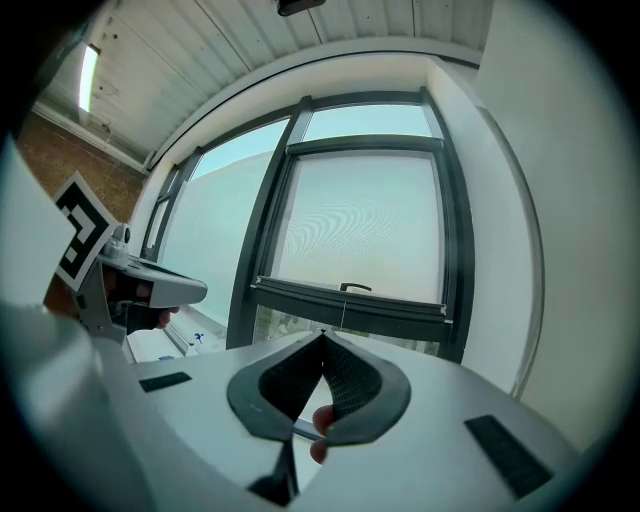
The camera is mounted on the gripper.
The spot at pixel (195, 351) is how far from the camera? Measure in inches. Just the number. 28.6
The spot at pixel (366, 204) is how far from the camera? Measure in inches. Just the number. 26.5
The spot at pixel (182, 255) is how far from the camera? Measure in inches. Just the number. 42.4
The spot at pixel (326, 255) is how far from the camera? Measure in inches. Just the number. 26.6
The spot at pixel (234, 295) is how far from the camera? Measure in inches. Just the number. 25.6
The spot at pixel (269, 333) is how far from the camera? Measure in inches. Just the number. 27.5
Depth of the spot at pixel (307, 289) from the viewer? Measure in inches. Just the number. 23.7
